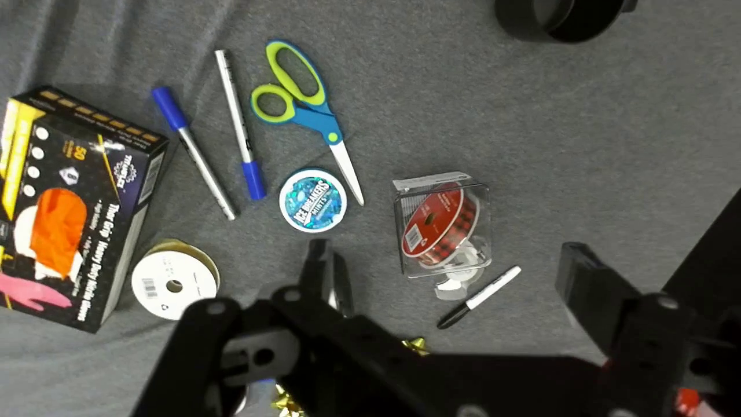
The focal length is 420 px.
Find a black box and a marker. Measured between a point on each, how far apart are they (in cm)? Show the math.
Black box: at (98, 161), depth: about 42.3 cm
Marker: at (491, 288), depth: about 57.6 cm
Gap in the image plane: about 46.2 cm
Depth gap = 57.6 - 42.3 = 15.3 cm
Straight-line distance = sqrt(gap in the image plane^2 + depth gap^2) = sqrt(46.2^2 + 15.3^2) = 48.7 cm
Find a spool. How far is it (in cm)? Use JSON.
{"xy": [436, 223], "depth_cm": 45.1}
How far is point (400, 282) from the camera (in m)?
0.571
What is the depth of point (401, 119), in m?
0.485
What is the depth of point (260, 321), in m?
0.112
